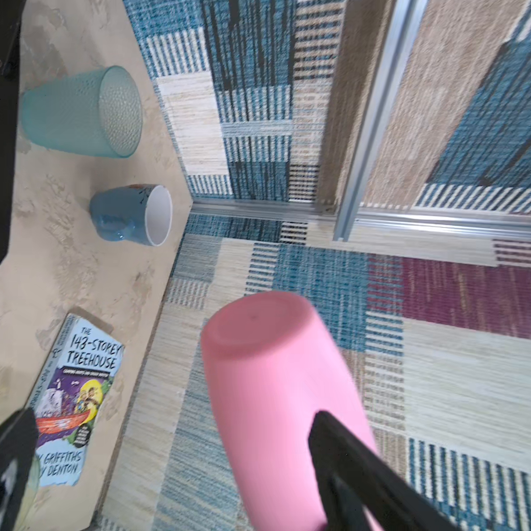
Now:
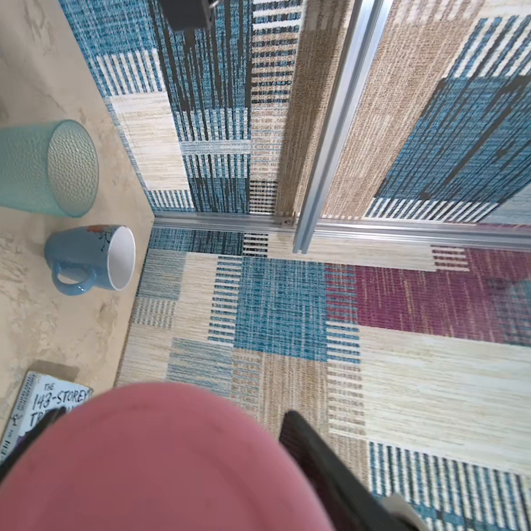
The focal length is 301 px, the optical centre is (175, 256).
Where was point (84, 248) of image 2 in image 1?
[124, 202]
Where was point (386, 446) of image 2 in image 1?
[428, 444]
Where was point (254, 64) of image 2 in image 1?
[298, 38]
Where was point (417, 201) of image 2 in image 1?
[476, 188]
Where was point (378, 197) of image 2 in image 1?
[430, 183]
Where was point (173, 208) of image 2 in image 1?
[212, 195]
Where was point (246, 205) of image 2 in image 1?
[285, 191]
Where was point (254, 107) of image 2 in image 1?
[297, 84]
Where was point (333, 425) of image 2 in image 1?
[368, 416]
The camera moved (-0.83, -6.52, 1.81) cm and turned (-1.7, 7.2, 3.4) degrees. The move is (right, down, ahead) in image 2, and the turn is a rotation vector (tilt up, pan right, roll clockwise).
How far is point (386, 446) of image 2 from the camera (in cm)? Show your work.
Match in image 1: (428, 444)
Lens distortion: small, but non-square pixels can throw off triangulation
Depth by eye ≈ 54.1 cm
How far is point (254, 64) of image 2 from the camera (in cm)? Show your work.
Match in image 1: (298, 38)
Lens distortion: small, but non-square pixels can throw off triangulation
Depth by eye ≈ 44.7 cm
